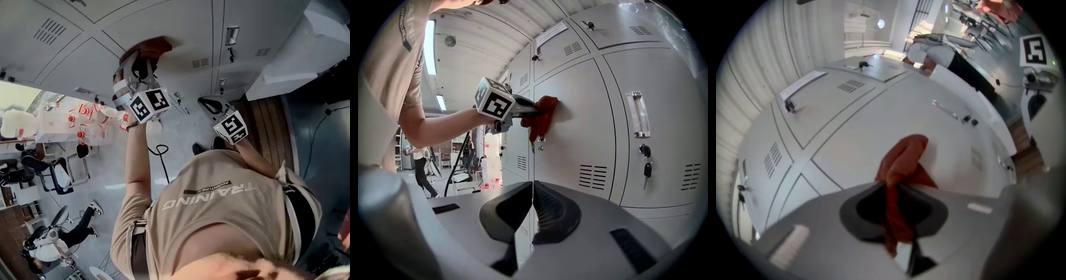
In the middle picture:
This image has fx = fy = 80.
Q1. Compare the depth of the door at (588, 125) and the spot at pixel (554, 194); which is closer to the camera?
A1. The spot at pixel (554, 194)

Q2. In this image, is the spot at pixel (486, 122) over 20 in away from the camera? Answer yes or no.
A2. No

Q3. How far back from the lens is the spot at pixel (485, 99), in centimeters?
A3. Approximately 14.4 cm

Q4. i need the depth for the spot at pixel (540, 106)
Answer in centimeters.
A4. Approximately 25.4 cm

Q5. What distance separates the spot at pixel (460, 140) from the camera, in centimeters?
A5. Approximately 316.5 cm

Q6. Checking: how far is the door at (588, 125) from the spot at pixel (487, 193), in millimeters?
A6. Approximately 241 mm

